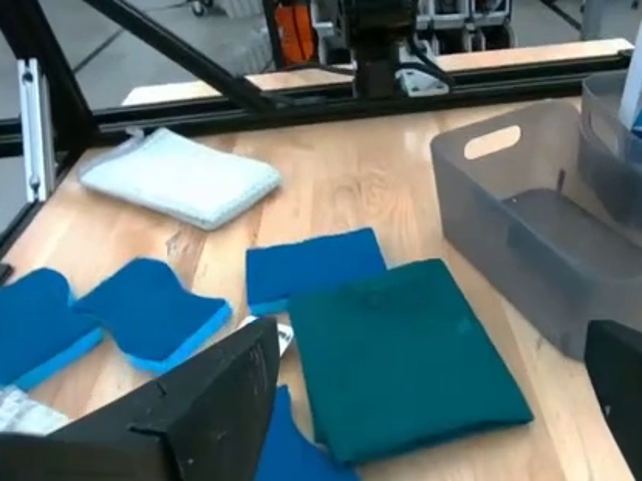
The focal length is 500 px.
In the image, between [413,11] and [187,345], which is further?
[413,11]

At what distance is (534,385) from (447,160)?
0.167 m

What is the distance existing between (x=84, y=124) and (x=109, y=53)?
10.347ft

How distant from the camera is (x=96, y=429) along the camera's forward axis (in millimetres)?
64

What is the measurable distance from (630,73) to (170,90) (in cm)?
58.2

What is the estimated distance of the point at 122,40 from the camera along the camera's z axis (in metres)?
3.530

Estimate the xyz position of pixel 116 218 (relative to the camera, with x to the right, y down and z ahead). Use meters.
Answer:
(-0.190, -0.020, 0.505)

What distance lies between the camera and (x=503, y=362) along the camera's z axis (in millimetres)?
286

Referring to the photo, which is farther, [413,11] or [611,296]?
[413,11]

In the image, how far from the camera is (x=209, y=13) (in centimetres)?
360.0

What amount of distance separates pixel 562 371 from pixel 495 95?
38.8 centimetres

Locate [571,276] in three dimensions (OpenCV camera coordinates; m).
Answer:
(0.138, 0.019, 0.258)

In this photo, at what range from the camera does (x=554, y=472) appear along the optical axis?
0.792ft

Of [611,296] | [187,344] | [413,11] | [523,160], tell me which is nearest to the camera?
[611,296]

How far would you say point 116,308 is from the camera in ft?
1.256

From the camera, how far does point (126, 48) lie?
3440 mm

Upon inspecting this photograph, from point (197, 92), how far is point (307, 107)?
18.5 centimetres

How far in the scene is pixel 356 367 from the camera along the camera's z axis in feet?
0.936

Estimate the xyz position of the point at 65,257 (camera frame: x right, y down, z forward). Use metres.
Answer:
(-0.219, 0.015, 0.468)

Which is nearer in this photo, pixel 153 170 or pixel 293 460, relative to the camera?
pixel 293 460

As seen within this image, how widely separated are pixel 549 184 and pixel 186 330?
327 millimetres

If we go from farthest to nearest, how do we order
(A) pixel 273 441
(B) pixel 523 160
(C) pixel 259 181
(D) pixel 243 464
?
(C) pixel 259 181
(B) pixel 523 160
(A) pixel 273 441
(D) pixel 243 464

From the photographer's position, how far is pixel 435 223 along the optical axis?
423 mm
